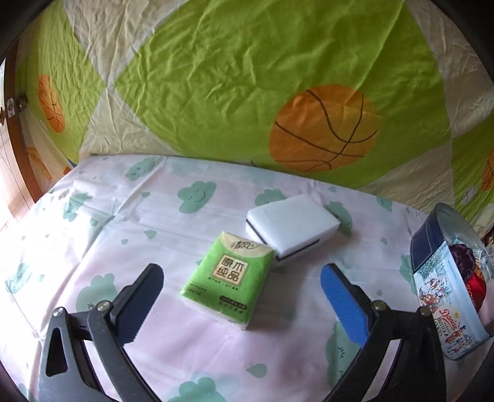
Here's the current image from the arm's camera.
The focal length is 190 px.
1. Check whether the green tissue pack measures more than 1.1 inches from side to side.
Yes.
2. Which is nearest the camera out of the green tissue pack and the pink cloud-print tablecloth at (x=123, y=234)?
green tissue pack
